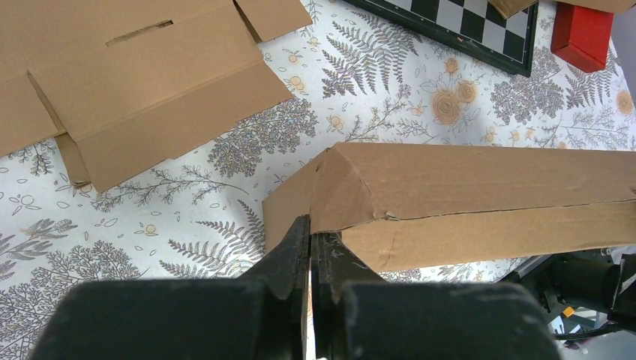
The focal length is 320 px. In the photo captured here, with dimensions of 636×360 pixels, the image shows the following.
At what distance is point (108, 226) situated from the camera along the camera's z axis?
27.7cm

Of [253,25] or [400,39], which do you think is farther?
[400,39]

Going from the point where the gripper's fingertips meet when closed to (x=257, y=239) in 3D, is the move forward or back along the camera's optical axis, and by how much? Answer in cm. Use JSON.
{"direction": "forward", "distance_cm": 16.9}

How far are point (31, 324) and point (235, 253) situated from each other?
0.542 feet

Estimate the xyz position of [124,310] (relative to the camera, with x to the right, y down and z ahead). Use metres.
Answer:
(-0.019, 0.012, 0.031)

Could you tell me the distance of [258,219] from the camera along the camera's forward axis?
0.319m

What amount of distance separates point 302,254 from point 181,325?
66 mm

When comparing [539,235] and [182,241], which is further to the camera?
[182,241]

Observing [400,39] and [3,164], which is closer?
[3,164]

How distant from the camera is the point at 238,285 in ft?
0.109

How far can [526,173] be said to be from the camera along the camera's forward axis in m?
0.172

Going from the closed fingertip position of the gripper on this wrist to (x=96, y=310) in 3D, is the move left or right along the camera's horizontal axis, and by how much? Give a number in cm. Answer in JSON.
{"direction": "left", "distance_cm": 2.0}

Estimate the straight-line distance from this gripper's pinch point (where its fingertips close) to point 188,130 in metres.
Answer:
0.167

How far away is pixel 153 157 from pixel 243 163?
0.283 feet

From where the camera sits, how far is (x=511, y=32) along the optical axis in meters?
0.421

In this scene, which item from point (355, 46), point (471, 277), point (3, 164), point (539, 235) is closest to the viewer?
point (539, 235)

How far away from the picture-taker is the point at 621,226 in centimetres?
21.3

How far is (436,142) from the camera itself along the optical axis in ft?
1.299

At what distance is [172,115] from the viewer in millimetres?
272

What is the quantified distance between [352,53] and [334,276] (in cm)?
33.4

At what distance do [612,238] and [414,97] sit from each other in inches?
9.42

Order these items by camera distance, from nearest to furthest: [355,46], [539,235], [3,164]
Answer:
[539,235] < [3,164] < [355,46]

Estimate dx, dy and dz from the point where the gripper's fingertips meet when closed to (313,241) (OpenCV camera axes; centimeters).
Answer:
(0.0, 0.1, -4.0)

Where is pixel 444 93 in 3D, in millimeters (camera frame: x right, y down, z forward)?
(157, -113, 404)

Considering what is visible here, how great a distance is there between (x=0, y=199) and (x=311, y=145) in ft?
0.872

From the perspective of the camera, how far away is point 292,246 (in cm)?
10.2

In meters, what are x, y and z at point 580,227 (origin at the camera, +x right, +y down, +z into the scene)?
(0.168, 0.028, 0.205)
